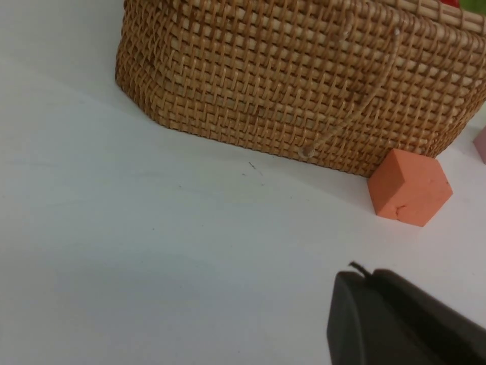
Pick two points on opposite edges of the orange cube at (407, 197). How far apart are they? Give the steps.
True size ≈ 4.7 cm
Edges: (401, 221), (418, 155)
Apparent size = √((418 - 401)² + (221 - 155)²) = 68 px
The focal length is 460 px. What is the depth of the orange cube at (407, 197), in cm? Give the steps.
Distance = focal length × true size / apparent size = 460 × 4.7 / 68 = 31.8 cm
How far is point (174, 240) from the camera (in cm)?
25.3
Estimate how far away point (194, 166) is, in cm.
30.3
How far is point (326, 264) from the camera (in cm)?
27.5
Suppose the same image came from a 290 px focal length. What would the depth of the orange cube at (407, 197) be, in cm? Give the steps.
Distance = focal length × true size / apparent size = 290 × 4.7 / 68 = 20.0 cm
